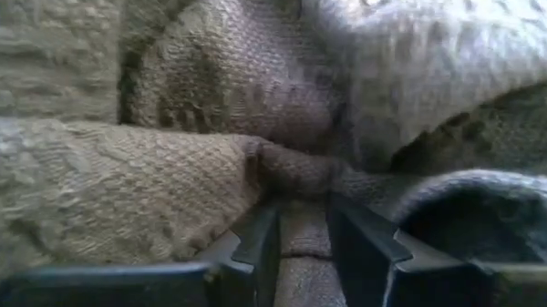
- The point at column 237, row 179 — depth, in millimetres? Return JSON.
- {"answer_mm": 93}
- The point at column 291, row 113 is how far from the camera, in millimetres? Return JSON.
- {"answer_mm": 101}
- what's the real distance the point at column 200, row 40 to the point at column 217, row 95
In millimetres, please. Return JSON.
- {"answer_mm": 18}
